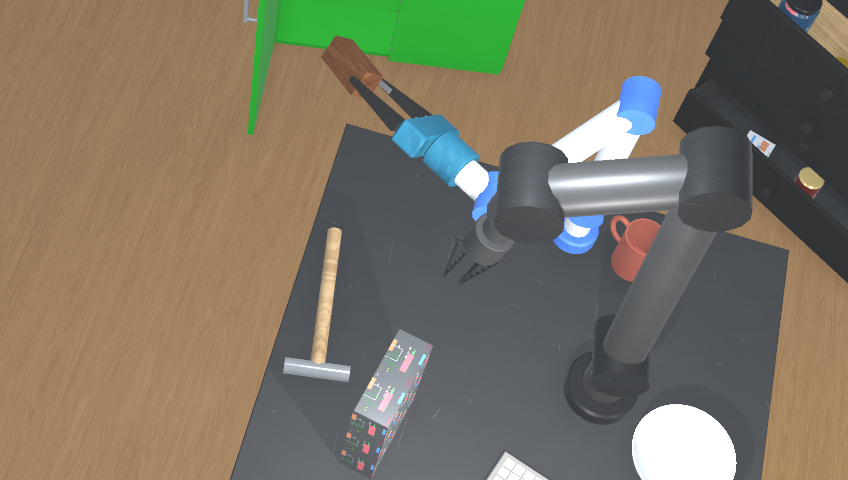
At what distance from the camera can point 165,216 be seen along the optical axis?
11.403 ft

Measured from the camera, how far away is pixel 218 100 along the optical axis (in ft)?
12.016

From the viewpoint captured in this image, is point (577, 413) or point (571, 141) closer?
point (571, 141)

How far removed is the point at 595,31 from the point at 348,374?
1.818 m

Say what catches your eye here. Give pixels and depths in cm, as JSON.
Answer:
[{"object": "mug", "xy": [631, 245], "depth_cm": 267.0}, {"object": "hammer", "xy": [322, 321], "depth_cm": 247.5}]

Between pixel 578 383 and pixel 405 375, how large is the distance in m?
0.381

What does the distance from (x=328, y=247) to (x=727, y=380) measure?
2.428ft

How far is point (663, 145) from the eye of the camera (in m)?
3.804

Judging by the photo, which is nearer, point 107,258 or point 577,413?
point 577,413

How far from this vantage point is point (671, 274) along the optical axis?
2079 mm

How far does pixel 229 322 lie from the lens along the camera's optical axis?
336.3 centimetres

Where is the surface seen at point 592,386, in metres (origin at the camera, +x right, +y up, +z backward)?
(0.276, -0.240, -2.383)

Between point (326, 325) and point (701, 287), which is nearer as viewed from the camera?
point (326, 325)

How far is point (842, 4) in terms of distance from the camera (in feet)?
10.662

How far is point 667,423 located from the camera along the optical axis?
2479 millimetres

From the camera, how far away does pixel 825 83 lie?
128.76 inches

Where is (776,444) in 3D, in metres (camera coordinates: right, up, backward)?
(0.828, -0.480, -3.422)

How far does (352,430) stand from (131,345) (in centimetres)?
118.3
